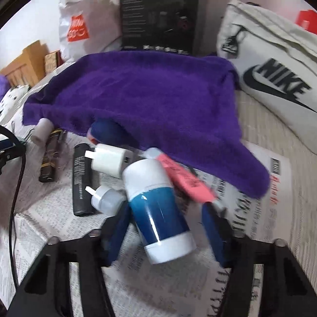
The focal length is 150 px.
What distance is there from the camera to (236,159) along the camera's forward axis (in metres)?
0.12

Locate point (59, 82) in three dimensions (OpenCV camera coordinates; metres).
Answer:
(-0.206, -0.158, 0.231)

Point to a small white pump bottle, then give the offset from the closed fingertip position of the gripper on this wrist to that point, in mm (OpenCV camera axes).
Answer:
[105,199], offset (-51, -11, -17)

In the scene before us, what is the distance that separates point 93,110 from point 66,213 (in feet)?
0.35

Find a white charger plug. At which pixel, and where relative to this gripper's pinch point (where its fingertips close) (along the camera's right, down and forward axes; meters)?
(110, 160), offset (-0.049, -0.042, -0.004)

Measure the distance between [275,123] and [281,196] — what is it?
14.1 cm

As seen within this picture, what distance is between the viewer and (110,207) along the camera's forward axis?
4.28 inches

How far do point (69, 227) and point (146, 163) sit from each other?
3.85 inches

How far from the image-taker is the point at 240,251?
0.06 meters

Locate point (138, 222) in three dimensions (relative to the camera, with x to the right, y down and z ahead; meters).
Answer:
(-0.014, 0.044, 0.096)

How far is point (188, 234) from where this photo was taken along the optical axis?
0.09 m

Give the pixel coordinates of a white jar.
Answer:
[40,130]

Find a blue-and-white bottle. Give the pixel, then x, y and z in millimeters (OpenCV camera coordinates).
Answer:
[159, 210], at (0, 33, 93)

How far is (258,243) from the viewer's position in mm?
61

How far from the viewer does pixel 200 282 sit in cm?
8.6

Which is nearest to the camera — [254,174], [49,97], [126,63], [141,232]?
[141,232]

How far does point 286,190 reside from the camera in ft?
0.40

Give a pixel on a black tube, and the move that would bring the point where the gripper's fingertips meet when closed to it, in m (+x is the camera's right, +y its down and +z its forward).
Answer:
(81, 178), offset (-0.084, -0.024, 0.004)

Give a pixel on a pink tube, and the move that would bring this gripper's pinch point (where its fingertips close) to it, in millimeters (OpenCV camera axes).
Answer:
(183, 178), offset (13, -25, 1)

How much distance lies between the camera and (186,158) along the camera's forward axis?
0.14m

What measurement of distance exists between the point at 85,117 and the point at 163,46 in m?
0.31

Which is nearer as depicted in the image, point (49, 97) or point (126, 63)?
point (49, 97)

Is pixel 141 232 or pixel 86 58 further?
pixel 86 58
